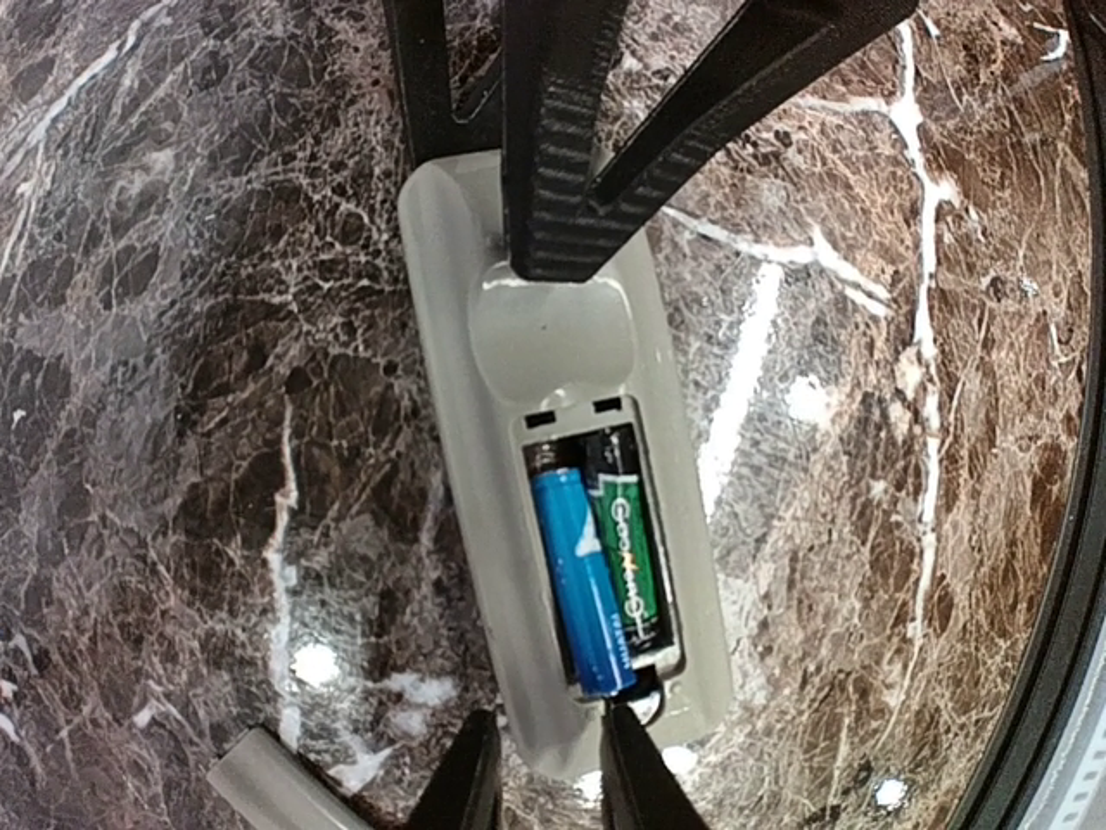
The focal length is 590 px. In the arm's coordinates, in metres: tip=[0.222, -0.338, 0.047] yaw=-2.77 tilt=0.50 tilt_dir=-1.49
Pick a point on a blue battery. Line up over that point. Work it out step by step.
Blue battery: pixel (574, 552)
Going straight down, the gripper lands at: (541, 702)
Gap right in the picture: about 0.006 m
Gap up in the picture: about 0.030 m
Picture right, in the arm's axes = (cos(yaw), sin(yaw)) = (cos(-2.77), sin(-2.77)) = (-0.932, -0.363)
Picture up, in the arm's axes = (-sin(yaw), cos(yaw)) = (0.363, -0.932)
Move = gap right * picture right + gap up * picture up = 0.006 * (-0.932, -0.363) + 0.030 * (0.363, -0.932) = (0.005, -0.030) m
Target = tip + move = (0.222, -0.338) + (0.005, -0.030) = (0.227, -0.368) m
Length of the move = sqrt(0.005^2 + (-0.030)^2) = 0.030 m
Lined up to begin with (within 0.02 m)? 0.030 >= 0.02, so no
